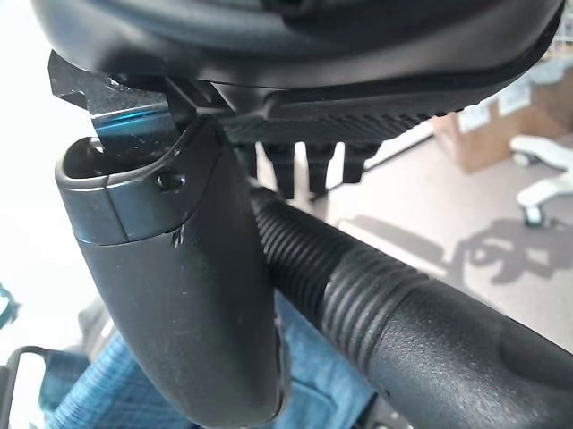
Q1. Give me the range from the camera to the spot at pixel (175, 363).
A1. Measured from the camera, the spot at pixel (175, 363) is 6.6 cm away.

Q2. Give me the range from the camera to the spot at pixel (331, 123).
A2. The spot at pixel (331, 123) is at a depth of 7.6 cm.

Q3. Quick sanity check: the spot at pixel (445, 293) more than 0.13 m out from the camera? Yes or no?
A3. No

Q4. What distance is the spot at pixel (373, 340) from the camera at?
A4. The estimated depth of the spot at pixel (373, 340) from the camera is 6.4 cm.

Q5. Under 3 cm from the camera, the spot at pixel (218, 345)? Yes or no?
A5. No

